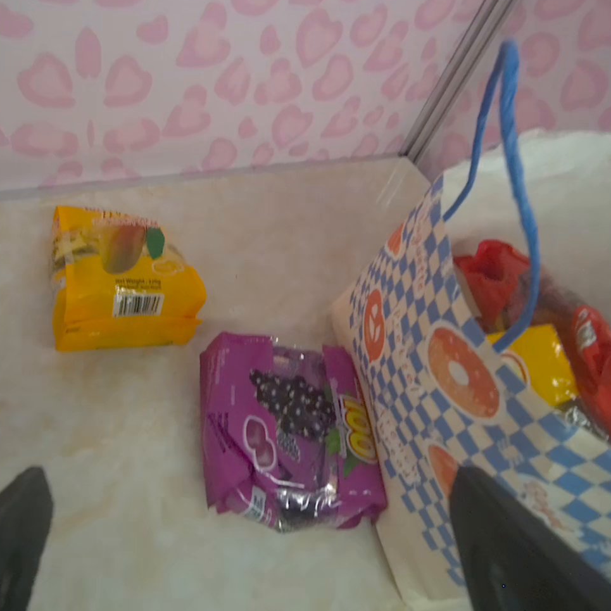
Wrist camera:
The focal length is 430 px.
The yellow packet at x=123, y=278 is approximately 13.4 centimeters in width.
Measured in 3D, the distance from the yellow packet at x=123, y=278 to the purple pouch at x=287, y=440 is 19.3 centimeters.
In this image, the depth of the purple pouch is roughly 34.5 centimeters.
